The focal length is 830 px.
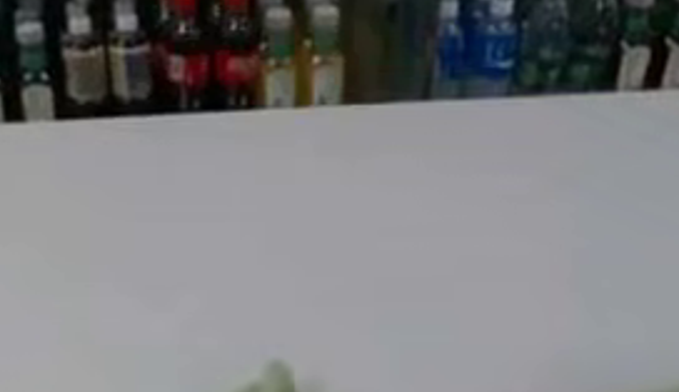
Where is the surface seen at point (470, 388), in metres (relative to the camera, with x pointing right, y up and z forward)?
(0.041, -0.062, 0.270)

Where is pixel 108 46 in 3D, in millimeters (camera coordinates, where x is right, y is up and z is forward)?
(-343, 221, 1197)

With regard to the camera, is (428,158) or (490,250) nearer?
(490,250)

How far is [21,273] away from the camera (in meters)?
0.300

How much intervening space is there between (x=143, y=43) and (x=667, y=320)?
1011mm

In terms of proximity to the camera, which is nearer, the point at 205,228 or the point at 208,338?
the point at 208,338

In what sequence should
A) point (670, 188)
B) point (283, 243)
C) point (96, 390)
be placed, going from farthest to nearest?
1. point (670, 188)
2. point (283, 243)
3. point (96, 390)

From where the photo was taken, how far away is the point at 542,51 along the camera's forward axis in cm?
134.0

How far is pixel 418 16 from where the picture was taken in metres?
1.155

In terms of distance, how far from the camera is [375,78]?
1279mm

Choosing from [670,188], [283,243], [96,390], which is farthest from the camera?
[670,188]

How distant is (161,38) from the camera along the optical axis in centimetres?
121.5

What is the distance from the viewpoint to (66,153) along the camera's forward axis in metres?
0.377

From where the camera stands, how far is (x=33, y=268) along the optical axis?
303mm

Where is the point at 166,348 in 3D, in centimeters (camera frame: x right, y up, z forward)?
(-5.9, -5.2, 27.3)

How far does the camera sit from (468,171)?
1.278 feet

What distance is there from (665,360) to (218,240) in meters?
0.166

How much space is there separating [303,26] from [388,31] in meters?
0.142

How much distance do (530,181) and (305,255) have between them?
0.386 feet

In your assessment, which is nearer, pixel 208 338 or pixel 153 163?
pixel 208 338

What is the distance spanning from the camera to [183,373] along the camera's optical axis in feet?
0.867

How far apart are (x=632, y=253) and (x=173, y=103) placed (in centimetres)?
100.3

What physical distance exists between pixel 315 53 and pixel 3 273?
1000 millimetres
